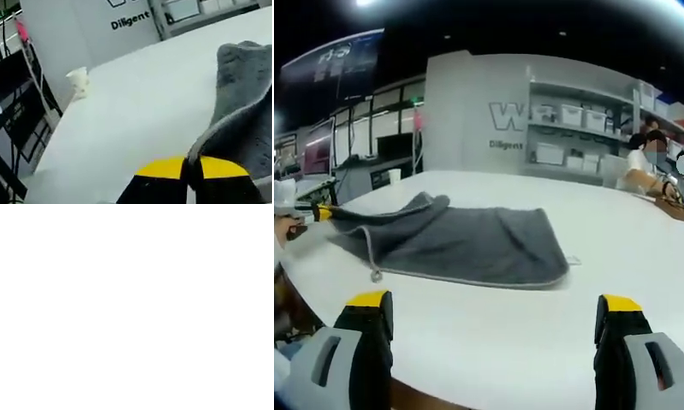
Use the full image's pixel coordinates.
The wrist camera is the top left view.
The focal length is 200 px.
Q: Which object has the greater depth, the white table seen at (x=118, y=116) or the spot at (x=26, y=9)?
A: spot at (x=26, y=9)
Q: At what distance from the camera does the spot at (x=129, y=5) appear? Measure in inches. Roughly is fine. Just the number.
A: 97
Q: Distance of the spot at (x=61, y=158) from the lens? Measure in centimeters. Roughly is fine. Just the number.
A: 35
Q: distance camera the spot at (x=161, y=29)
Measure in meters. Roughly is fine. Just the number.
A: 2.46
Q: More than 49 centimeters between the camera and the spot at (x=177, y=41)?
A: yes
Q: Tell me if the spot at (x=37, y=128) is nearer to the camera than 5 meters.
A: yes
